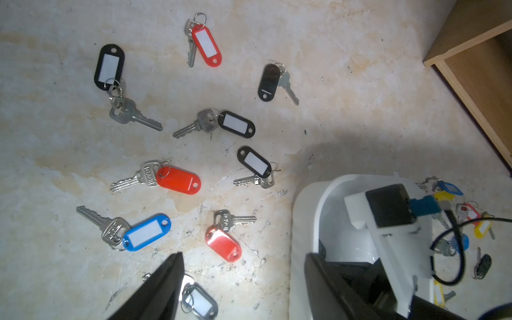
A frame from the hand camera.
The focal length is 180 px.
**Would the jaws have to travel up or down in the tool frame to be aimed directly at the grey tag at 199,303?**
down

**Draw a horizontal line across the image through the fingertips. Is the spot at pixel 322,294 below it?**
yes

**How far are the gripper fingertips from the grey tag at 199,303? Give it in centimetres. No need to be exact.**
15 centimeters

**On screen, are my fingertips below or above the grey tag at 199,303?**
above

